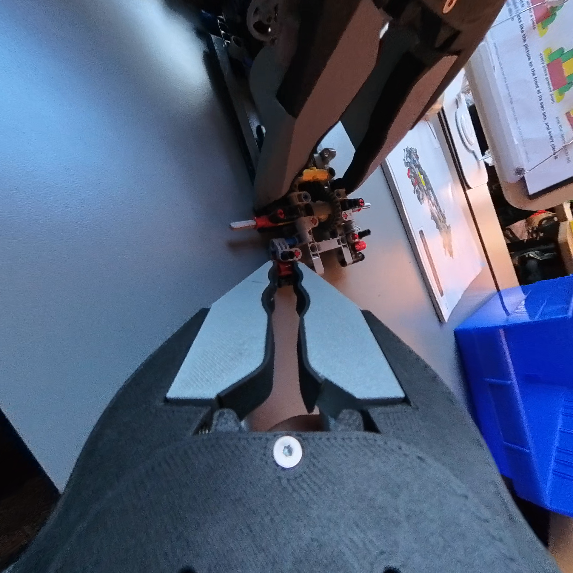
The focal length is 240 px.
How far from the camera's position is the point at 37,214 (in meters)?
0.097

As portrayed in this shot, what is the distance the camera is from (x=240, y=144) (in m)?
0.160

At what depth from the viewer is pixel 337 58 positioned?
0.294 feet

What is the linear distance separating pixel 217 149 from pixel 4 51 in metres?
0.090

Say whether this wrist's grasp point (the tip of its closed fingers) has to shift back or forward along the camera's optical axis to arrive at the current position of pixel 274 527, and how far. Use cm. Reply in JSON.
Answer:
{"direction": "back", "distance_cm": 11.2}

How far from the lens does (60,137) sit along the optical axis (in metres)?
0.105

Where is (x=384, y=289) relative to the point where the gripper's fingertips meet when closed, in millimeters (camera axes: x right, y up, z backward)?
(97, -17, -83)

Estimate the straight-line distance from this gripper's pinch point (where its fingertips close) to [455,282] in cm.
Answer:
29.3

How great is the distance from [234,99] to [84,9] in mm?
77

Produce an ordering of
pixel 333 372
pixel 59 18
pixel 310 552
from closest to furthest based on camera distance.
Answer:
pixel 310 552, pixel 333 372, pixel 59 18

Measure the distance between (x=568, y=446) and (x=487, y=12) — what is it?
1.606 ft

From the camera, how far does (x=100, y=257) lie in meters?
0.107

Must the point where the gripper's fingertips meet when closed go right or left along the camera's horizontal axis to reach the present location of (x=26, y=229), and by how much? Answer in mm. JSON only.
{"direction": "left", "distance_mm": 102}

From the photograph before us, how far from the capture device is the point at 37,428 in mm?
88

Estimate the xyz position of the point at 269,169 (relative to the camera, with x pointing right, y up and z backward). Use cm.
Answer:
(-0.9, 6.2, -12.8)

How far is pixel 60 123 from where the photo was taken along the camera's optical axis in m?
0.106

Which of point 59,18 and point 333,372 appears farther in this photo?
point 59,18

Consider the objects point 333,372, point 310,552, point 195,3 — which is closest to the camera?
point 310,552

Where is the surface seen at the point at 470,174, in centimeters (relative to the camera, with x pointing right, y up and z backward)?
(35.1, 21.4, -45.9)

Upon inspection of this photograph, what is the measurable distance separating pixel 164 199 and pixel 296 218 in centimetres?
7.5

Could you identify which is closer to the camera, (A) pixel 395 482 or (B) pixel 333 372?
(A) pixel 395 482

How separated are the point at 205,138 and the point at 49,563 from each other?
173mm

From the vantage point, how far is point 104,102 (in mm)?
117

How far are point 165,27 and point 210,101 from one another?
0.044 m

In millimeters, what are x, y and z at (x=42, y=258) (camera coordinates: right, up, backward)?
(-97, 11, -96)

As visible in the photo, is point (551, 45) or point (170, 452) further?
point (551, 45)

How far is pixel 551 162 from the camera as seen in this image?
358 mm
